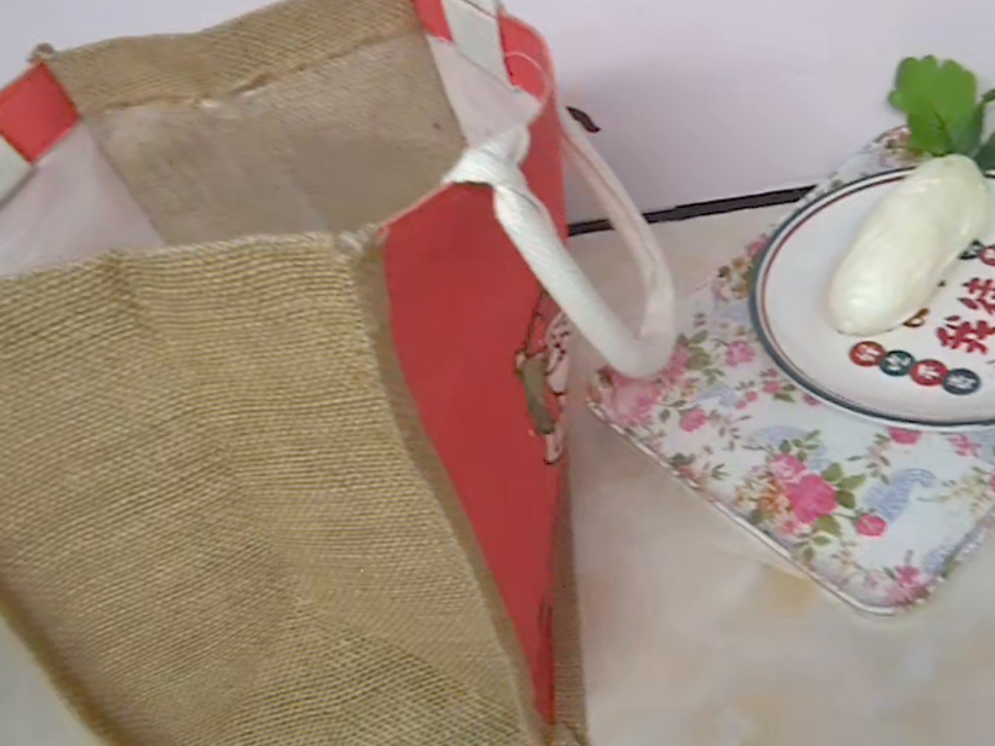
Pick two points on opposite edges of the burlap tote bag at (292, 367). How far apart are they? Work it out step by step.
Actual size ~ 35.8 cm
Opposite edges: (37, 60), (583, 717)
Size in pixels = sqrt((583 - 37)**2 + (717 - 60)**2) = 854 px
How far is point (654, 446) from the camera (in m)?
0.507
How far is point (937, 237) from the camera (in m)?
0.503
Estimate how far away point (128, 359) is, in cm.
28.9
